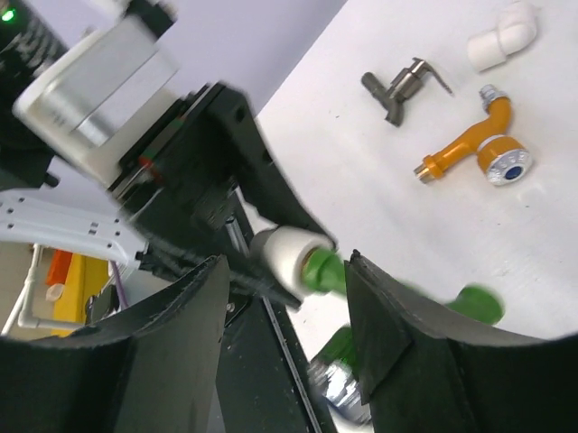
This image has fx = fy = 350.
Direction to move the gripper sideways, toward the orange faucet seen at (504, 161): right.
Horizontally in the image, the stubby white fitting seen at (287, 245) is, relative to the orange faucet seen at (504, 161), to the left.
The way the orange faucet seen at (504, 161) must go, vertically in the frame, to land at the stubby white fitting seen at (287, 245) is down.
